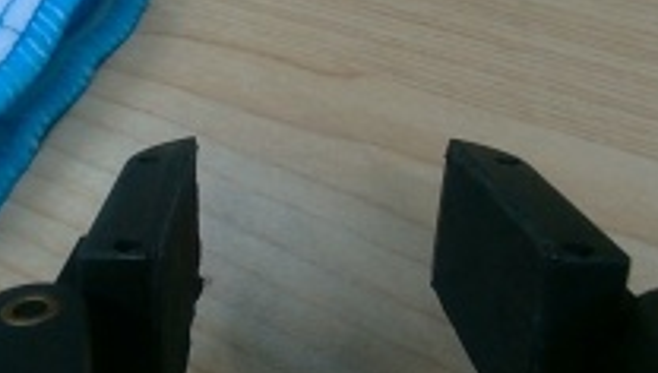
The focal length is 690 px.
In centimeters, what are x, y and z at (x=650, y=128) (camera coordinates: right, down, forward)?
(6.3, -1.2, 14.2)

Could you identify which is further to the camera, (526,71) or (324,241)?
(526,71)

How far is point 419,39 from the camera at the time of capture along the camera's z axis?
0.154 meters

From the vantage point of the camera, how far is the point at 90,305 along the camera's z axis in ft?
0.230

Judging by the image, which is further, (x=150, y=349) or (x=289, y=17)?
(x=289, y=17)

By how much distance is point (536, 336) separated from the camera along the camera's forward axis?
0.074 m

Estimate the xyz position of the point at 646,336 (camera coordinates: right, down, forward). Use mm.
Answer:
(29, 14, 68)

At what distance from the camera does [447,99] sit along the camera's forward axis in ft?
0.475

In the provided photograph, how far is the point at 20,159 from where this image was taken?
0.428 ft

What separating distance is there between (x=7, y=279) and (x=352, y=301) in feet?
0.205

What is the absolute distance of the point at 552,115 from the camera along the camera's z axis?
0.144 m

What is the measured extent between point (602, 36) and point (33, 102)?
122mm

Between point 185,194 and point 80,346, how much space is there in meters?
0.030

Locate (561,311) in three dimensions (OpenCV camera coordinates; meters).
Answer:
(0.023, 0.013, 0.073)

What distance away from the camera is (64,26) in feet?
0.432

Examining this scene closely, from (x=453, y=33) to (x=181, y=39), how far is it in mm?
61

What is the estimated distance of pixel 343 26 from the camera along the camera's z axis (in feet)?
0.510

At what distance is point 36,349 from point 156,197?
0.026m

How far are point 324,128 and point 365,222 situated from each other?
0.023 meters

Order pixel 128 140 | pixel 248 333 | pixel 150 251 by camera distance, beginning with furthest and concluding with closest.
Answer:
pixel 128 140, pixel 248 333, pixel 150 251

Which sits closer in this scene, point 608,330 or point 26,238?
point 608,330

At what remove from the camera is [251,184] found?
0.133m

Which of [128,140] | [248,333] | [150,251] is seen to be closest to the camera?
[150,251]
